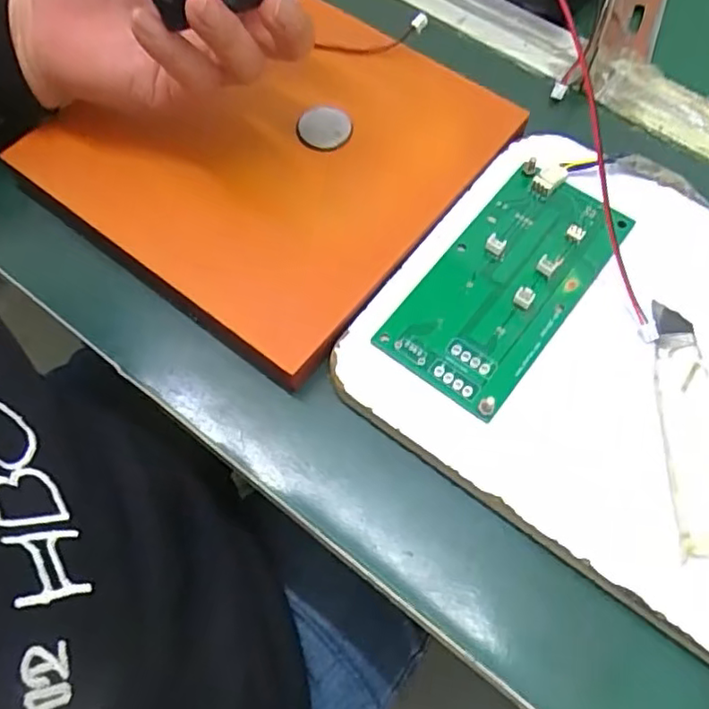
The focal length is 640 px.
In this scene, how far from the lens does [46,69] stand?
0.306 metres

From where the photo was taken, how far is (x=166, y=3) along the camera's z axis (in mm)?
257

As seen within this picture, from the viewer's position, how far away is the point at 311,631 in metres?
0.393

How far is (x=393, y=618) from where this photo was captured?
0.412 meters

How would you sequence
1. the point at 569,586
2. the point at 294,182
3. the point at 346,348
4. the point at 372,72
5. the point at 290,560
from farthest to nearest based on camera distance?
1. the point at 290,560
2. the point at 372,72
3. the point at 294,182
4. the point at 346,348
5. the point at 569,586

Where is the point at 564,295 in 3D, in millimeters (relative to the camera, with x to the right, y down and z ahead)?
(99, -28, 299)

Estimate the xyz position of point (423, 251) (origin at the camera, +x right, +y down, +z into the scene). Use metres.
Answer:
(0.035, -0.051, 0.319)

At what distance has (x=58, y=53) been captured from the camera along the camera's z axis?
0.985 feet

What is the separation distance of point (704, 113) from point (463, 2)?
0.168 m

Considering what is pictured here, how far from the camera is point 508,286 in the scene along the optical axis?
30.0 cm

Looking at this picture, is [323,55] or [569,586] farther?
[323,55]

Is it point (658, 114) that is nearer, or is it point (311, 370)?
point (311, 370)

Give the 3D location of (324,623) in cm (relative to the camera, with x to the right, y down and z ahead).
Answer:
(-1.9, 16.7, 39.6)

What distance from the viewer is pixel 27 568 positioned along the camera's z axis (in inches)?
7.26

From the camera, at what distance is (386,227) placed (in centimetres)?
30.7

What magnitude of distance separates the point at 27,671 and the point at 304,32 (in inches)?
9.78

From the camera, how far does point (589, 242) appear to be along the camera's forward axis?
0.314 metres

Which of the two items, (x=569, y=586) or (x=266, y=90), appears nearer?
(x=569, y=586)

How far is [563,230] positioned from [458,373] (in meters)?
0.095

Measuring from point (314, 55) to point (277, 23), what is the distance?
0.110 m

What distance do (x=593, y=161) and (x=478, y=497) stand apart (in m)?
0.187

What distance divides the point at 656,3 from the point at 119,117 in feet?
1.135

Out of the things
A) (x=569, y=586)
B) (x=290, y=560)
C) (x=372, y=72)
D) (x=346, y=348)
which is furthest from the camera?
(x=290, y=560)
